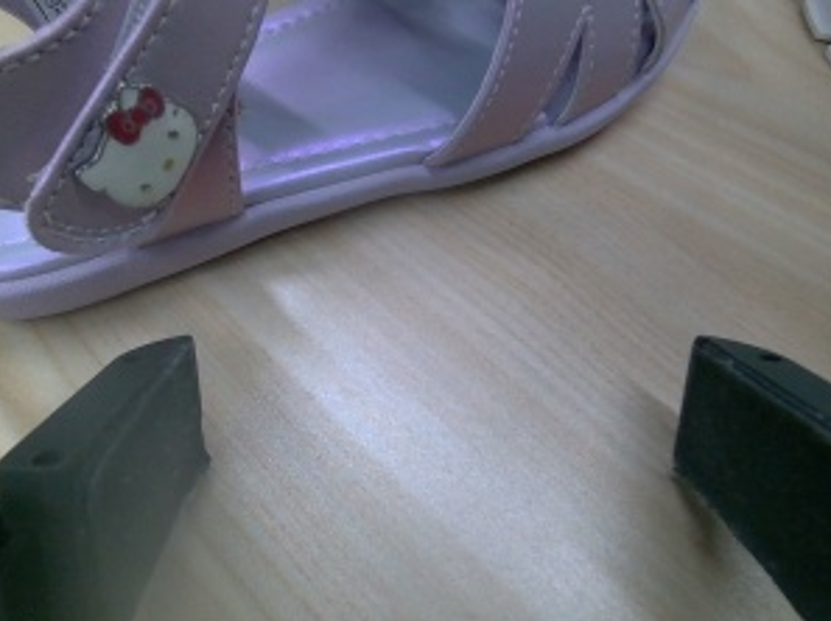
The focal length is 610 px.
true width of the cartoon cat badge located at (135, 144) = 1.2 cm.
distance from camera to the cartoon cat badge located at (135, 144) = 7.7 cm.
